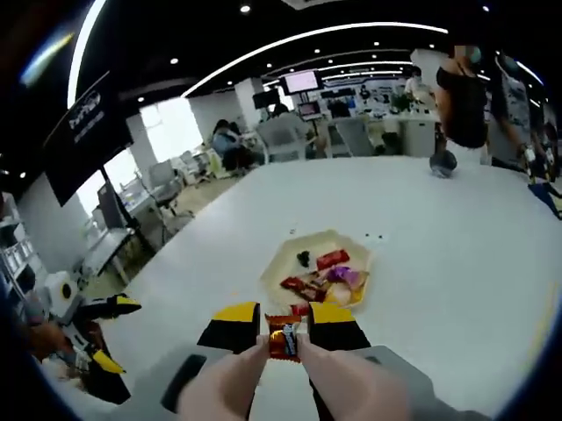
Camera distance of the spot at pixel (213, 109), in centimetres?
497.7 cm.
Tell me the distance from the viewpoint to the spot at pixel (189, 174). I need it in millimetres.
4028 mm.
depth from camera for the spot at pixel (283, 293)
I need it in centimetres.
33.3 cm.
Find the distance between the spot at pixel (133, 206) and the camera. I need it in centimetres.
159.1 cm.
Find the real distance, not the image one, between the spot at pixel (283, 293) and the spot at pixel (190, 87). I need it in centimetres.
579.2 cm.
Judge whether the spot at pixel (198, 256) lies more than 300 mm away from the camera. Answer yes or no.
Yes.
